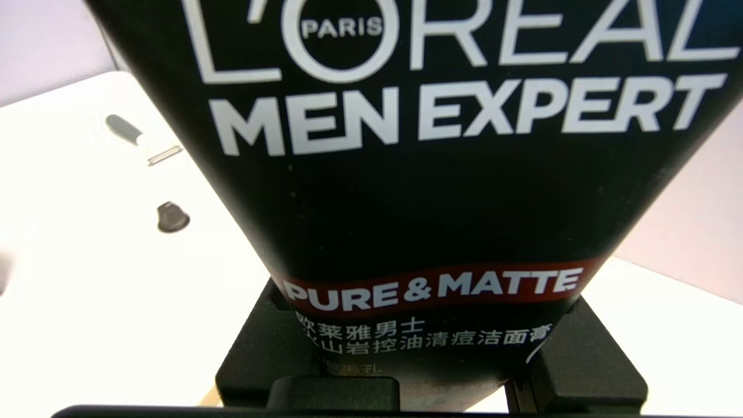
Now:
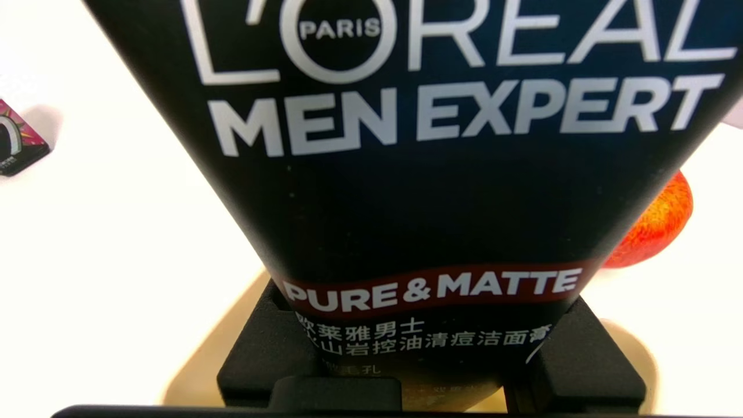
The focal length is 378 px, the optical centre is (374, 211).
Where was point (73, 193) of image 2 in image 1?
[24, 333]
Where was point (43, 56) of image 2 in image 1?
[1, 201]
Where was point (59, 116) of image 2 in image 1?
[14, 259]
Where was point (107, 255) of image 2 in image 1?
[55, 391]
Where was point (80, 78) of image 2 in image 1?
[38, 220]
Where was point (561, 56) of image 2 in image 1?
on the gripper
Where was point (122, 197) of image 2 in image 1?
[73, 333]
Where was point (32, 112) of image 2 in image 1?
out of view
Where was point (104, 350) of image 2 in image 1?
out of view
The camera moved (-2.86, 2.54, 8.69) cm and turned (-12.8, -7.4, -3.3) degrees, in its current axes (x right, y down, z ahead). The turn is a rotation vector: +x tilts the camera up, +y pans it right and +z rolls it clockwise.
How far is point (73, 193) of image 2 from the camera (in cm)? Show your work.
Same point in image 1: (24, 333)
Lens distortion: small
Without the rotation = (24, 333) rotated by (12.8, 7.4, 3.3) degrees = (113, 221)
Shift in x = 113 - 73 = 40 px
Pixels from centre = 113 - 374 = -261 px
Depth = (focal length * move right - pixels from centre * move ahead) / shift = (378 * (-2.86) - (-261) * 8.69) / 40 = (-1081.08 - (-2268.09)) / 40 = 1187.01 / 40 = 29.7 cm
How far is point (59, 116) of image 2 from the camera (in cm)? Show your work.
Same point in image 1: (14, 259)
Lens distortion: small
Without the rotation = (14, 259) rotated by (12.8, 7.4, 3.3) degrees = (97, 156)
Shift in y = 156 - 116 = 40 px
Pixels from centre = 156 - 211 = -55 px
Depth = (focal length * move down - pixels from centre * move ahead) / shift = (378 * 2.54 - (-55) * 8.69) / 40 = (960.12 - (-477.95)) / 40 = 1438.07 / 40 = 36.0 cm
